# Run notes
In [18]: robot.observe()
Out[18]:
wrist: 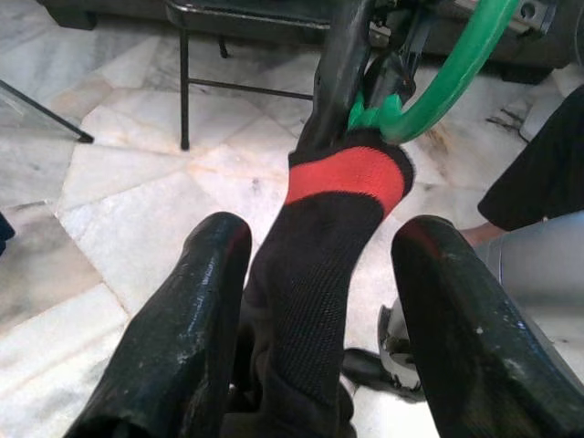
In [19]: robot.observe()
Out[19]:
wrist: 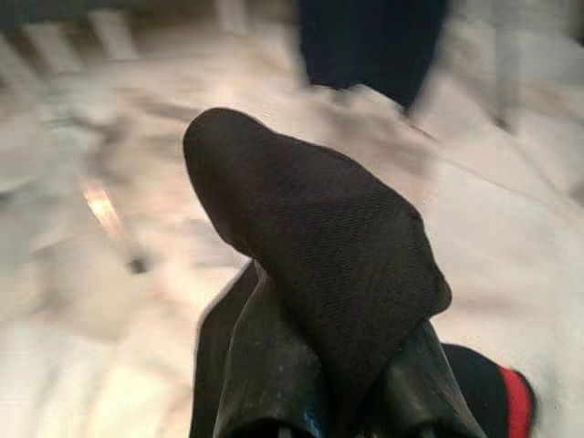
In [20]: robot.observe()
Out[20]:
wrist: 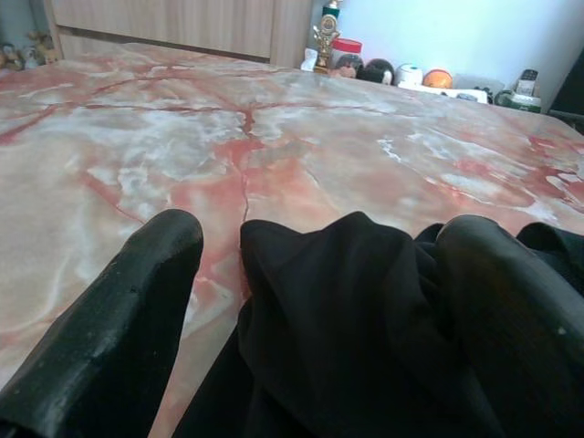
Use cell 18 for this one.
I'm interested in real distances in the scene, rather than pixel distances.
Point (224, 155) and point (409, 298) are 97.3 centimetres apart.
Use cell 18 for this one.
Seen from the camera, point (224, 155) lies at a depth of 101.6 centimetres.
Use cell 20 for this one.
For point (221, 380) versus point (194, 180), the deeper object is point (194, 180).
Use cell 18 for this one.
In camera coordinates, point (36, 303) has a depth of 78.1 centimetres.
